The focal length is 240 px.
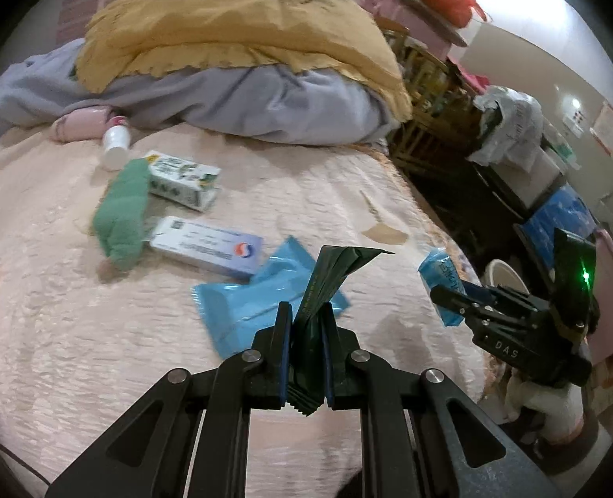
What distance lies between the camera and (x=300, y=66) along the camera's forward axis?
29.8cm

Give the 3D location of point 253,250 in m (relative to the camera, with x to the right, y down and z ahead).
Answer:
(-0.053, 0.002, 0.238)

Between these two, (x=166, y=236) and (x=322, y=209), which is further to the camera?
(x=322, y=209)

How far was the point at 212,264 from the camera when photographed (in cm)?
21.7

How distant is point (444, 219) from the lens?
1.346 m

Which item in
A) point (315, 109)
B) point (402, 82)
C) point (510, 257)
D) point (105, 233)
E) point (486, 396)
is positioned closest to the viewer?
point (105, 233)

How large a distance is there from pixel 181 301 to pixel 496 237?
1.646 meters

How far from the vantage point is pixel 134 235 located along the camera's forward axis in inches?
7.34

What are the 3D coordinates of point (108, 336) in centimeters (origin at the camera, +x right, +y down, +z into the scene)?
(-17.2, 7.5, 14.8)

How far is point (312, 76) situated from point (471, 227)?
1467 mm

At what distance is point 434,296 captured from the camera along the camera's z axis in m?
0.199

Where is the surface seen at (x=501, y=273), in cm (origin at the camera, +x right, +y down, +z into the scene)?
(48.7, 6.0, 46.1)

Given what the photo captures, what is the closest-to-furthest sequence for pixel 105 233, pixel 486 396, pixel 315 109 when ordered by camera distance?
1. pixel 105 233
2. pixel 486 396
3. pixel 315 109

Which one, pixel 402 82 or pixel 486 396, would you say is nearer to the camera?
pixel 486 396

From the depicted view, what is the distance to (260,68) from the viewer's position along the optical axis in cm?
30.2

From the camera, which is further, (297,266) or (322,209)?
(322,209)

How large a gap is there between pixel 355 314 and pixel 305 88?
298mm

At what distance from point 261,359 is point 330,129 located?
36.1 cm

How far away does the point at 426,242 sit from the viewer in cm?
34.1

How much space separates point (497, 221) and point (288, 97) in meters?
1.484

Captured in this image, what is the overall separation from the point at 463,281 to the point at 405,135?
3.555 feet

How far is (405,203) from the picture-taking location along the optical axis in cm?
37.3

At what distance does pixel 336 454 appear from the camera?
13.6 centimetres
